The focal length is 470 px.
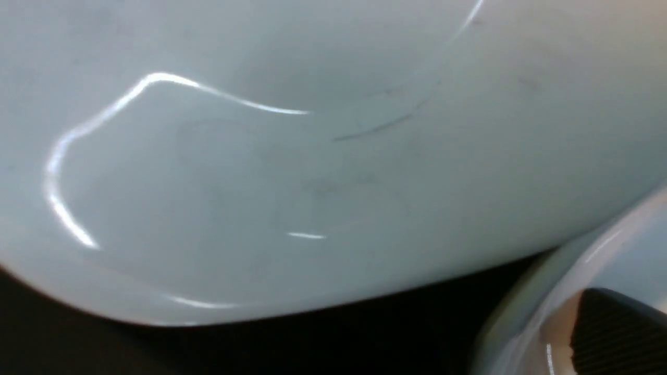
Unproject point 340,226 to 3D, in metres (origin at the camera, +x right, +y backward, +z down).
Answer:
(0.001, -0.080, 0.006)

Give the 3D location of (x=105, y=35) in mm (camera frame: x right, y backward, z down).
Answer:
(-37, -76, -26)

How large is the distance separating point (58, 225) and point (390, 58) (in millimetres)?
60

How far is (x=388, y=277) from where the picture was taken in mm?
75

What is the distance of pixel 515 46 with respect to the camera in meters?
0.087

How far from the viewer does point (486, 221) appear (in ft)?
0.262

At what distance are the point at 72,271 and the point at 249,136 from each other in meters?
0.035

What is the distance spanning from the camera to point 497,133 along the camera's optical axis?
87mm

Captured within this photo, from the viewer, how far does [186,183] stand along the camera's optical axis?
0.255 feet

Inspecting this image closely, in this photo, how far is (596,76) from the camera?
9.1cm

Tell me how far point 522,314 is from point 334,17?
62mm

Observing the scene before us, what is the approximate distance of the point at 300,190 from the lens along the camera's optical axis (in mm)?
82

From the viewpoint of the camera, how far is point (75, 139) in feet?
0.242

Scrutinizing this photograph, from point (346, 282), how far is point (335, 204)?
0.56 inches

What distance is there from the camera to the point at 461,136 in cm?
8.6

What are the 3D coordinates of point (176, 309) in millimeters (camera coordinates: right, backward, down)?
(-24, -71, 17)

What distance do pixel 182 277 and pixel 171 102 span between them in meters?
0.030
